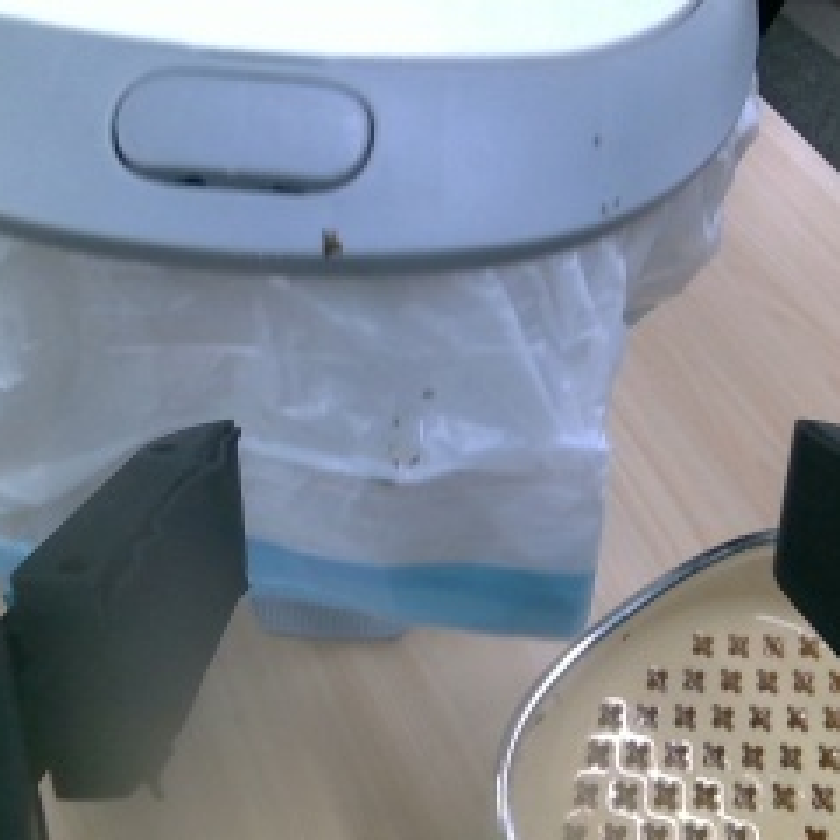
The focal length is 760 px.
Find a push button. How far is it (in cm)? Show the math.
Pixel: (243, 124)
Endpoints: (113, 120), (368, 141)
Apparent size = sqrt((368 - 113)^2 + (141 - 120)^2) = 256 px
True size ≈ 4.1 cm
Distance = focal length * true size / apparent size = 760 * 4.1 / 256 = 12.2 cm
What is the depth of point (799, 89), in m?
1.551
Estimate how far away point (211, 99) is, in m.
0.124
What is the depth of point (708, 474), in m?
0.380
